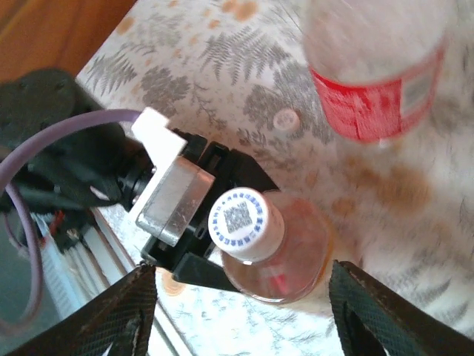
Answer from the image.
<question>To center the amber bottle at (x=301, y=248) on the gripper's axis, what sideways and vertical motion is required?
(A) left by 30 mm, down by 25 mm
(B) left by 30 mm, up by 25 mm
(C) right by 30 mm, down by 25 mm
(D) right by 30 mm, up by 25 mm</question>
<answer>C</answer>
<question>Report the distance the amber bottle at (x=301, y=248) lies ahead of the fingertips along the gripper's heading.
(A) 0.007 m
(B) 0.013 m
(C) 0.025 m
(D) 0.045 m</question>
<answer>D</answer>
